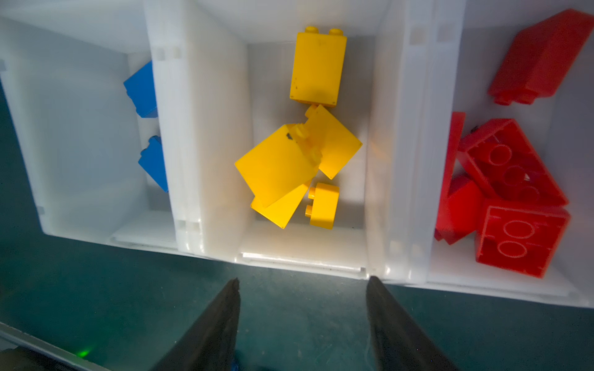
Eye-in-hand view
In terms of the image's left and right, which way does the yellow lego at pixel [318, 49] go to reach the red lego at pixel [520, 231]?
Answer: right
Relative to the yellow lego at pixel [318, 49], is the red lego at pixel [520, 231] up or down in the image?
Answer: down
